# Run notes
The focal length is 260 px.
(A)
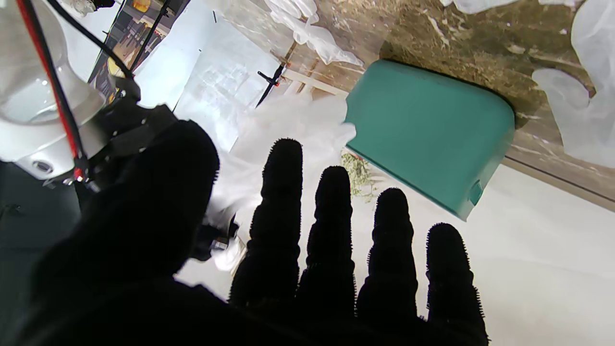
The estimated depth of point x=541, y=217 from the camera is 0.499 meters.
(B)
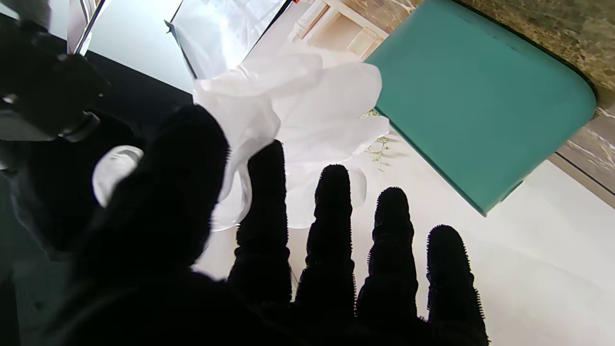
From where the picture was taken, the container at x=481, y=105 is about 0.266 meters away.
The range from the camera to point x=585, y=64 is 0.220 meters.
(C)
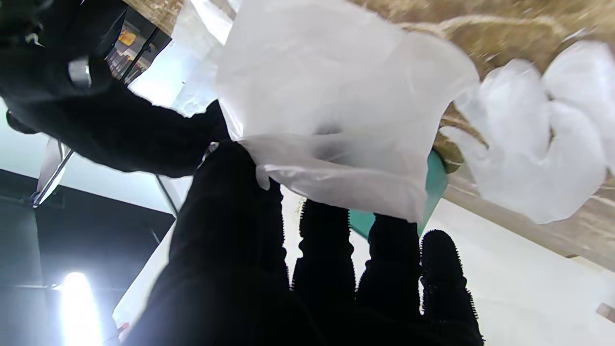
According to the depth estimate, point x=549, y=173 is 0.198 meters from the camera.
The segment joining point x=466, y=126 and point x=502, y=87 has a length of 0.086 meters.
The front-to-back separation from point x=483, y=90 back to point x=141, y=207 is 2.993 meters.
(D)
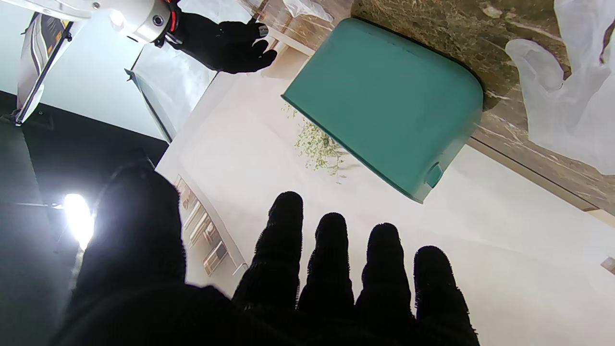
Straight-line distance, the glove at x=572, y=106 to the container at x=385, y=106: 0.158 meters.
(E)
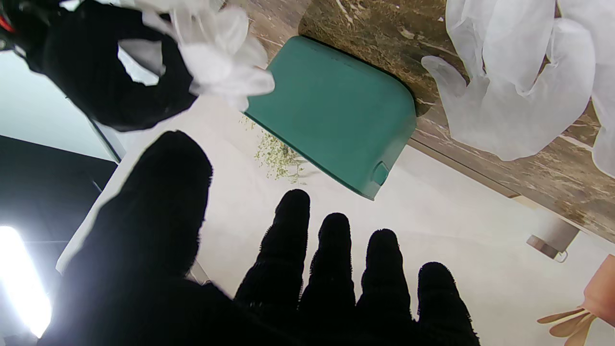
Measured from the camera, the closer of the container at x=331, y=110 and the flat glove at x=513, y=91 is the flat glove.
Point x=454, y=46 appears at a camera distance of 0.215 meters.
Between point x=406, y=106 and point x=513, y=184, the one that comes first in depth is point x=406, y=106.
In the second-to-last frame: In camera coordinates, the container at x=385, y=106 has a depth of 0.304 meters.
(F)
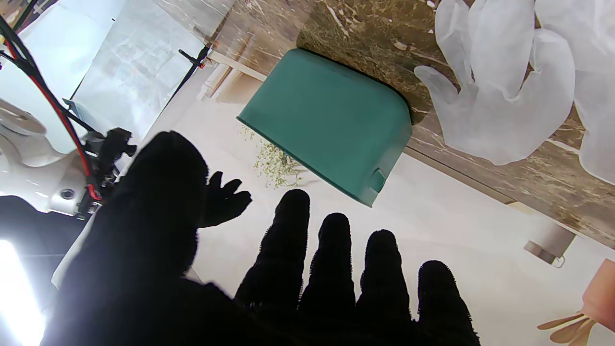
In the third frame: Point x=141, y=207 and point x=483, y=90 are 3.725 meters apart.
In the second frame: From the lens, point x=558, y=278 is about 0.448 meters away.
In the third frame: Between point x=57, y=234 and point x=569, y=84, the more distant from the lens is point x=57, y=234.
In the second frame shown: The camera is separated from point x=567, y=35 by 0.210 meters.
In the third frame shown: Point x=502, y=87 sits 0.160 meters from the camera.
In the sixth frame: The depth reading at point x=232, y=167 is 0.866 meters.
